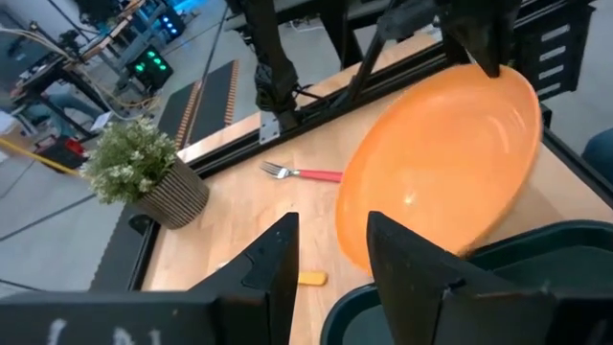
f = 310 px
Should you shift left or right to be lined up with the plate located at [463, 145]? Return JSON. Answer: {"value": "right"}
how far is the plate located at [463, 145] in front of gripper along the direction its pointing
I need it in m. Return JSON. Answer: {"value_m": 0.203}
